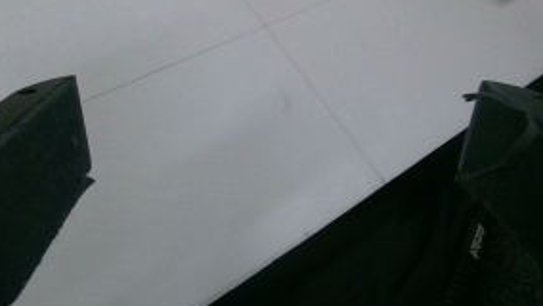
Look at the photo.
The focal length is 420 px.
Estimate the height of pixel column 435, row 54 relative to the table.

0.0 centimeters

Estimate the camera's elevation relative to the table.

17.6 centimeters

